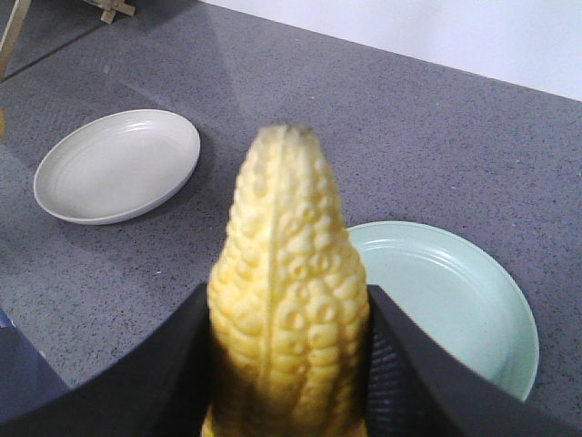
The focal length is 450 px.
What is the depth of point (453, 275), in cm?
40.0
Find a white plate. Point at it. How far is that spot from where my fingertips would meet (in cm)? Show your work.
Where the fingertips would meet: at (291, 317), depth ≈ 12.0 cm
White plate: at (118, 164), depth ≈ 59.2 cm
Forward = object depth - fingertip depth = 59.2 - 12.0 = 47.2 cm
Right of the fingertips ≈ -22.5 cm
Down from the fingertips ≈ -8.2 cm
Straight-line distance = √(forward² + right² + down²) = √(47.2² + (-22.5)² + (-8.2)²) = 52.9 cm
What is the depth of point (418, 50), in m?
0.66
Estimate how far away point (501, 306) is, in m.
0.37
